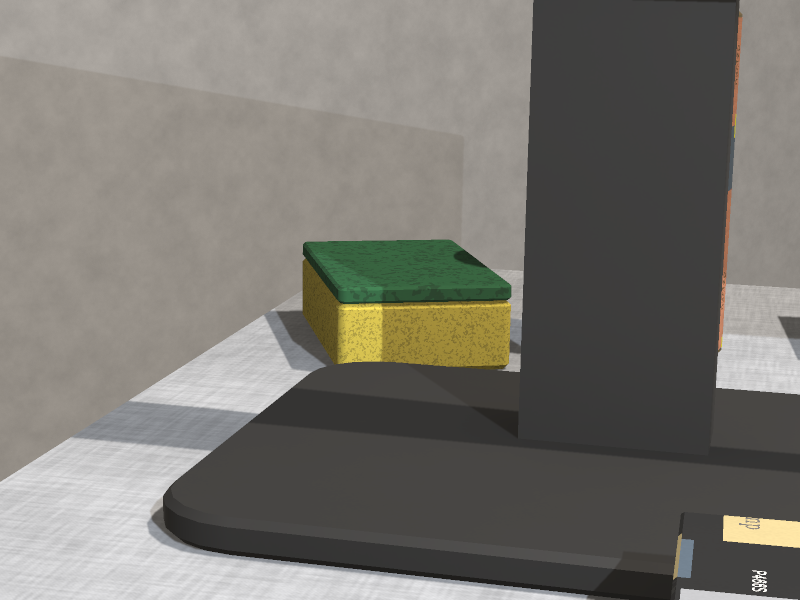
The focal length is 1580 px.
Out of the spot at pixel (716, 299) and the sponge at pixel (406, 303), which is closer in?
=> spot at pixel (716, 299)
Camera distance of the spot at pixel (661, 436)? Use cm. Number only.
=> 45.4
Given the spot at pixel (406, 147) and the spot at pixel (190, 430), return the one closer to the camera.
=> spot at pixel (190, 430)
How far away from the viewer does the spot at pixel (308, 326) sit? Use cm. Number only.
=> 64.8
